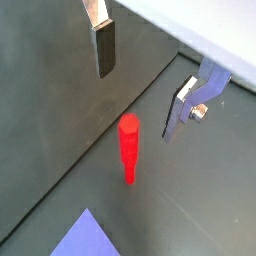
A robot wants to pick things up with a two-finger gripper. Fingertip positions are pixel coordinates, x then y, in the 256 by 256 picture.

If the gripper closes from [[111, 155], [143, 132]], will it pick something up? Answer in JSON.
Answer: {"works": true}

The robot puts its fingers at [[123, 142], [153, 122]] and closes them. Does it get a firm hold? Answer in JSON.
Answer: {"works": false, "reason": "finger_hits_object"}

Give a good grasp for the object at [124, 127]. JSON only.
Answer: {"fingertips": [[110, 146], [147, 145]]}

